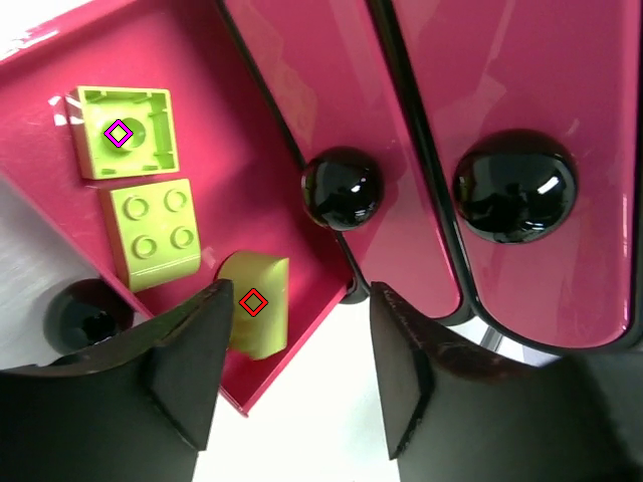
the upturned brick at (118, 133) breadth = 3.4 centimetres
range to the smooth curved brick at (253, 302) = 17.4 centimetres
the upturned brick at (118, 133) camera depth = 14.3 centimetres
